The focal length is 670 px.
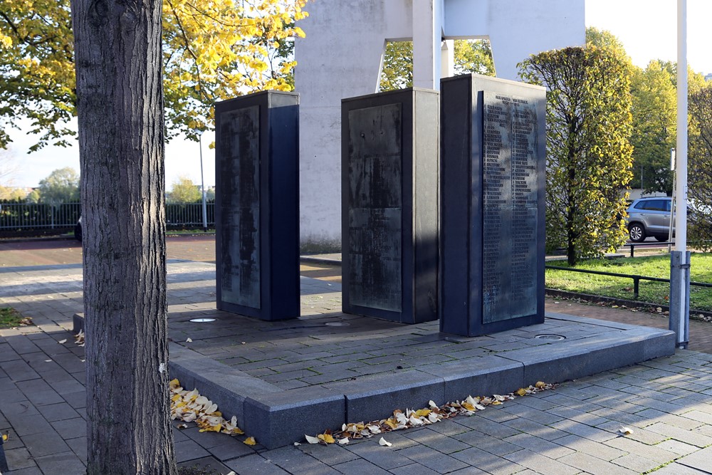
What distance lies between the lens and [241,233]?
8.95 metres

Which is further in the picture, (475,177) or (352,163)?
(352,163)

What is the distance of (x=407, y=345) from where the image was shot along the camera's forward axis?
7020 millimetres

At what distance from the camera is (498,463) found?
171 inches

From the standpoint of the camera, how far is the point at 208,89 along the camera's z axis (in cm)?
1243

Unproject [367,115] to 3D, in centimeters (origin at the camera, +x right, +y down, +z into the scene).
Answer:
(14, -160, 874)

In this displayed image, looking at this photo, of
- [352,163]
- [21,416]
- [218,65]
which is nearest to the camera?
[21,416]

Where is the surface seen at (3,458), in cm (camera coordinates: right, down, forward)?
(-216, 136, 412)

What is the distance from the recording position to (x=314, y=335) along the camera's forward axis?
762cm

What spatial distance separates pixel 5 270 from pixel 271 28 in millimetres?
10066

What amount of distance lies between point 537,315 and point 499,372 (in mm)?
2485

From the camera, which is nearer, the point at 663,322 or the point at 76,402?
the point at 76,402

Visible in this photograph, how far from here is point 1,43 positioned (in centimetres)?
1151

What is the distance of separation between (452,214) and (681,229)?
8.93 feet

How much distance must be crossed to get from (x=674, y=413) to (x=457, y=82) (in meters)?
3.95

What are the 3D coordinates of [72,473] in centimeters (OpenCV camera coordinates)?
(-177, 148, 420)

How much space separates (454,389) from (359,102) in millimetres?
4552

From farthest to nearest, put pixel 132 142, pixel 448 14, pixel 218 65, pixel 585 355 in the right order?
pixel 448 14
pixel 218 65
pixel 585 355
pixel 132 142

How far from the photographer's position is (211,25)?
11.0m

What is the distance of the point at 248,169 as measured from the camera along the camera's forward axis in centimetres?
874

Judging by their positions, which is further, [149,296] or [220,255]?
[220,255]

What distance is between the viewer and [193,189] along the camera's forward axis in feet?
168

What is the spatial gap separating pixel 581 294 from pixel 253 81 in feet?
22.8
